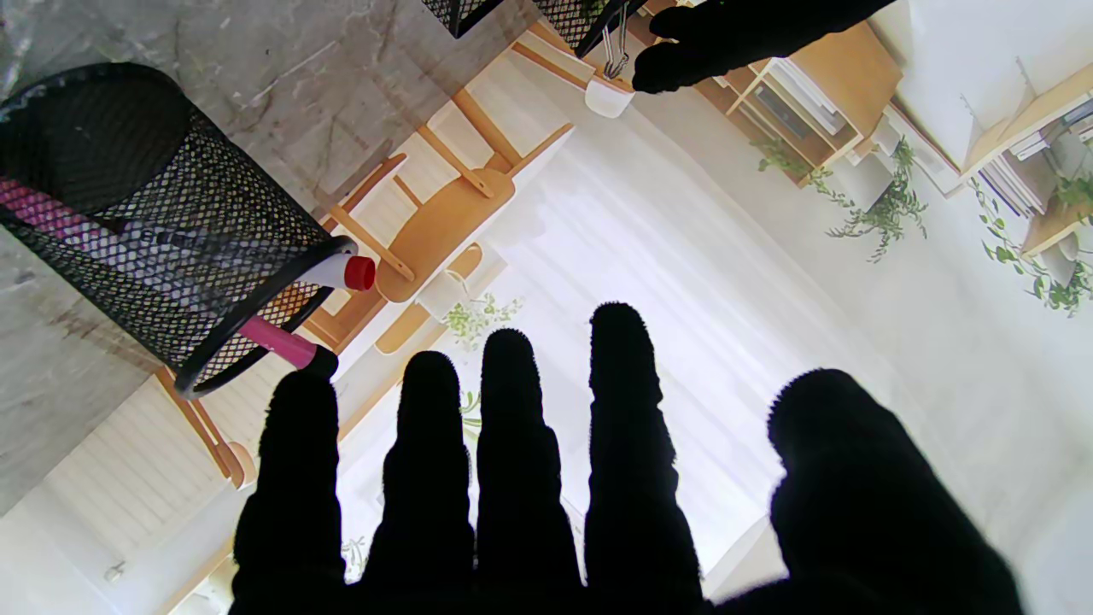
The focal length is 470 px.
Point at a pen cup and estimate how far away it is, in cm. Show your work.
Pixel: (154, 222)
Endpoints: (87, 299), (233, 143)
Size in the image = sqrt((233 - 87)^2 + (299 - 143)^2) = 214 px
Physical size: about 7.8 cm
Depth = focal length * physical size / size in the image = 470 * 7.8 / 214 = 17.1 cm
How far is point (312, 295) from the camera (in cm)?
23.3
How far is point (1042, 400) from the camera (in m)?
0.570
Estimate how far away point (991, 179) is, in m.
0.606
